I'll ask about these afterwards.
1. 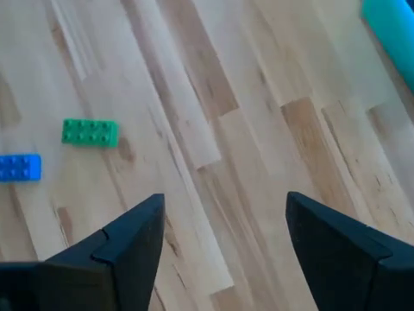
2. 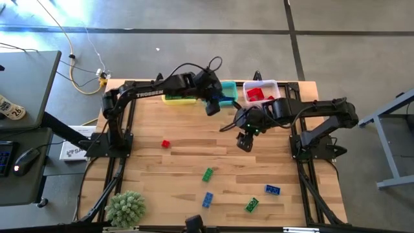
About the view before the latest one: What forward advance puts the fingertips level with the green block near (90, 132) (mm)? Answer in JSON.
{"estimate_mm": 234}
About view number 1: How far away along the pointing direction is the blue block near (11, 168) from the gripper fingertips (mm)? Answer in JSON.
{"estimate_mm": 218}
